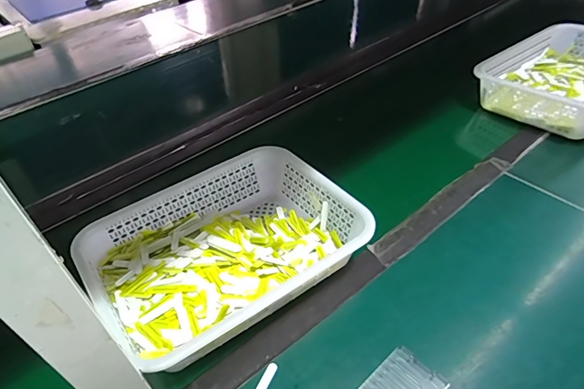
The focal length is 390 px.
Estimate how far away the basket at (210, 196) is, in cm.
55.9
